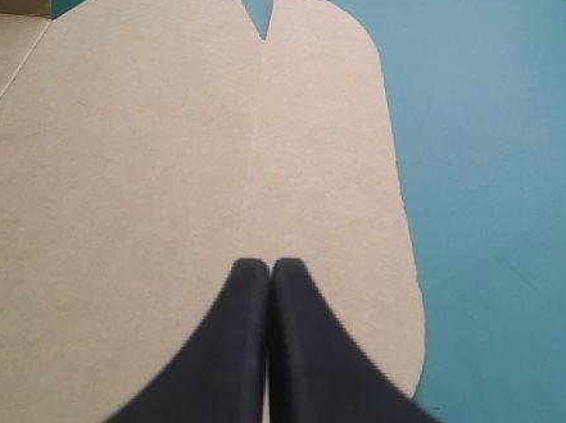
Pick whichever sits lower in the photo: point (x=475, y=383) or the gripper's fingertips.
point (x=475, y=383)
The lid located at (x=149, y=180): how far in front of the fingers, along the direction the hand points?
around 249 mm
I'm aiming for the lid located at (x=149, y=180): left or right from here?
left
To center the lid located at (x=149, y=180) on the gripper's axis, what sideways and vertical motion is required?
left 71 mm / down 88 mm
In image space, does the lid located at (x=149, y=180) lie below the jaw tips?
no
